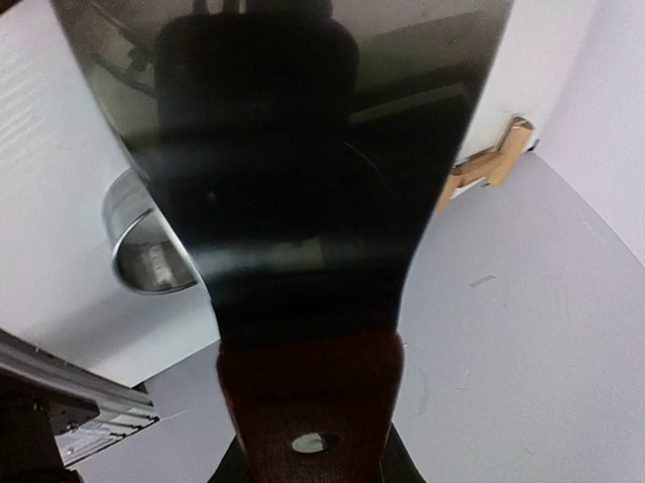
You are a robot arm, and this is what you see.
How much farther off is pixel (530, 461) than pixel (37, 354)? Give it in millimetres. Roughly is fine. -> Approximately 103 mm.
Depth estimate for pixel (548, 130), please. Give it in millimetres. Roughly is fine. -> Approximately 500 mm.
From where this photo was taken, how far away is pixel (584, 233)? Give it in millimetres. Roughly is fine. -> Approximately 461 mm.
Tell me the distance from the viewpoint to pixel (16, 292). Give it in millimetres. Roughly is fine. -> Approximately 149 mm.
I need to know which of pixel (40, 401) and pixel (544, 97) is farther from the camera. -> Pixel (544, 97).
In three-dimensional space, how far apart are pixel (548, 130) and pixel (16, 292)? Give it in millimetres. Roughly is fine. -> Approximately 725 mm.
